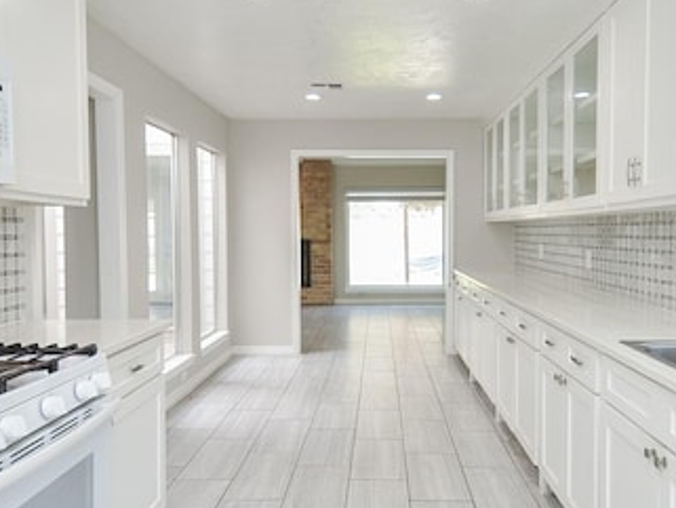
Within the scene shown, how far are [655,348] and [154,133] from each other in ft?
13.1

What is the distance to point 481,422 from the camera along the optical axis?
159 inches

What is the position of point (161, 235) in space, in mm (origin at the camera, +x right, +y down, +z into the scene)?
(-1400, -146, 4970)

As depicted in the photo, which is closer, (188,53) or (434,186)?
(188,53)

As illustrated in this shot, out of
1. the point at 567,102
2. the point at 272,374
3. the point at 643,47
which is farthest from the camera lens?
the point at 272,374

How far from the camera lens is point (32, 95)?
2137 mm

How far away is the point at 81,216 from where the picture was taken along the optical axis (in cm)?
398

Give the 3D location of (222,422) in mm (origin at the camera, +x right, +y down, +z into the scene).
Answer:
(-770, 1142, 4137)

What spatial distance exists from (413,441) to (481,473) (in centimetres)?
59

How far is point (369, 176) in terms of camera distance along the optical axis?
10738mm

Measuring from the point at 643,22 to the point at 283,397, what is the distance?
3519 millimetres

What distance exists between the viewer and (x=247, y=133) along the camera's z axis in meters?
6.30

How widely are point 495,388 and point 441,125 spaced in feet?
10.4

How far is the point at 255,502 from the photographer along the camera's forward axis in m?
2.89

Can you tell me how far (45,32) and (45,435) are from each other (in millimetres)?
1432

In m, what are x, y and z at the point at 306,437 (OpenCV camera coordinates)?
(-0.19, 1.15, 3.81)

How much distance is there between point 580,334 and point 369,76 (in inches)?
113

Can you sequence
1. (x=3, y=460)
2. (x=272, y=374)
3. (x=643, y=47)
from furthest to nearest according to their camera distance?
1. (x=272, y=374)
2. (x=643, y=47)
3. (x=3, y=460)

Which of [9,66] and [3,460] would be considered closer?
[3,460]

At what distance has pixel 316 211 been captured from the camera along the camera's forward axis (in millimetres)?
10601

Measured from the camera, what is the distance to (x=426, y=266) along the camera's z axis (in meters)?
11.0

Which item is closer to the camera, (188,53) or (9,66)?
(9,66)

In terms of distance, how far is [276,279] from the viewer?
6344mm
